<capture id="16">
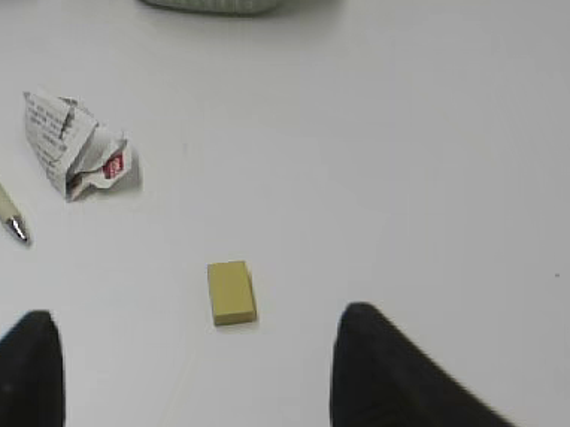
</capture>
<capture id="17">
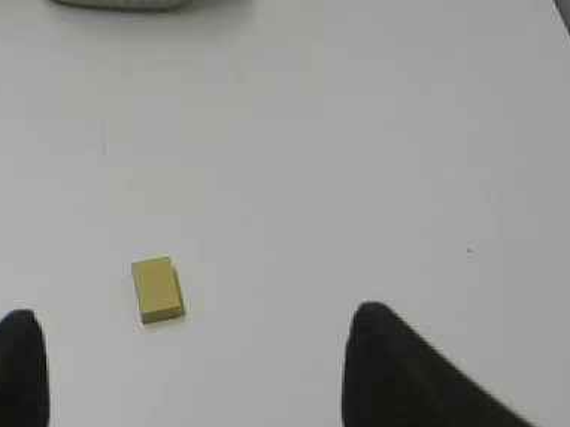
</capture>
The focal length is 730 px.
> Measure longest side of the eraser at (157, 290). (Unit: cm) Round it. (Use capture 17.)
3 cm, roughly.
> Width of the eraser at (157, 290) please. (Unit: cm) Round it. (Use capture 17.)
My estimate is 2 cm.
